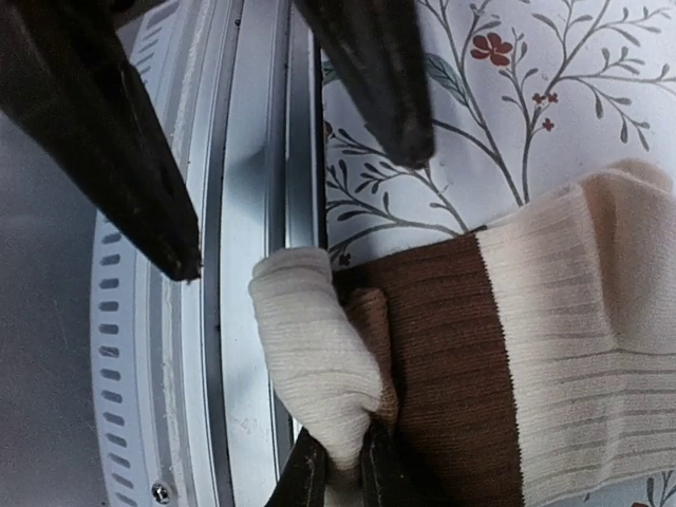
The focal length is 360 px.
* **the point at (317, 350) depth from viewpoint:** 8 centimetres.
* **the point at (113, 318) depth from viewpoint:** 14 centimetres.
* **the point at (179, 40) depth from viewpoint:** 17 centimetres.
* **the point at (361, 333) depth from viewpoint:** 9 centimetres.
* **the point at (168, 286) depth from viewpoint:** 14 centimetres.
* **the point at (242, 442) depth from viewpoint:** 11 centimetres.
